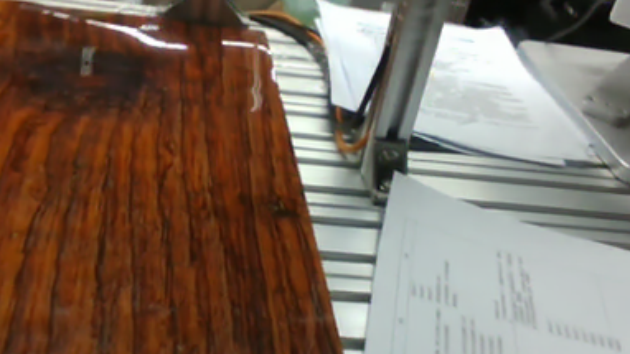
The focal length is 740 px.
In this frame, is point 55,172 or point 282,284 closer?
point 282,284

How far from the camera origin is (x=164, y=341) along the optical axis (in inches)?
15.49

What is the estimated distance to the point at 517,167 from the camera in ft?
2.11

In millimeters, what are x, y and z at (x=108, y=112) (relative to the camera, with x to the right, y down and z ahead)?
(-166, -52, 587)

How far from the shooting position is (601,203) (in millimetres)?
620

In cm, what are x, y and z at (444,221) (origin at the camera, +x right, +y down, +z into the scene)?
(9.2, 3.2, 54.2)

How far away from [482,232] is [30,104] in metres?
0.36

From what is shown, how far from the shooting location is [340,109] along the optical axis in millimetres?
649

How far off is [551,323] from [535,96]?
0.35 metres

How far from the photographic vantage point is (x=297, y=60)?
2.459ft

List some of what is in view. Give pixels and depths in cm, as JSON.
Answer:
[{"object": "aluminium post", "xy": [427, 30], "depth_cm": 52.2}]

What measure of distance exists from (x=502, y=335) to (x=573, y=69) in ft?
1.50

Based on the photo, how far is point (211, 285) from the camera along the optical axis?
1.443ft

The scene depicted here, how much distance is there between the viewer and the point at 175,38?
735 mm

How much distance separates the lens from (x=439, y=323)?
452 mm

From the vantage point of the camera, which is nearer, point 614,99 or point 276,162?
point 276,162

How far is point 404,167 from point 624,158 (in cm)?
22.1

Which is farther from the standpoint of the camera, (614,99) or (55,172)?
(614,99)
